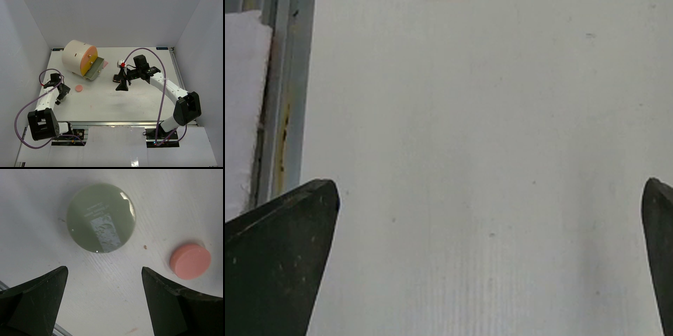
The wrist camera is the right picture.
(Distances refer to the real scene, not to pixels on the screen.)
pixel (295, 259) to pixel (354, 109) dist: 26.9 cm
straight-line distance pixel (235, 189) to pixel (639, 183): 27.4 cm
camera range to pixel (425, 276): 35.1 cm
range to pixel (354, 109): 39.1 cm
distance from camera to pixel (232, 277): 10.2 cm
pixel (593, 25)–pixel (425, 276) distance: 19.5 cm
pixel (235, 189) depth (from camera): 40.1 cm
